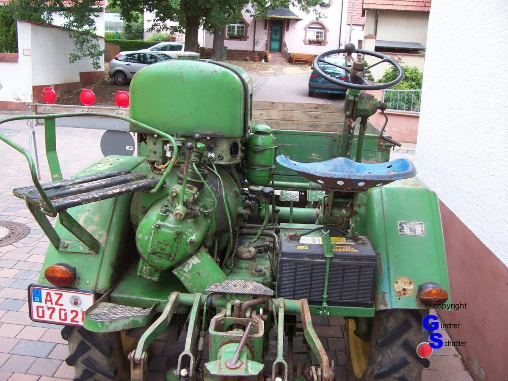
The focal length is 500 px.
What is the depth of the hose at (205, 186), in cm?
202.0
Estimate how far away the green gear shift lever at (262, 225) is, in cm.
203.0
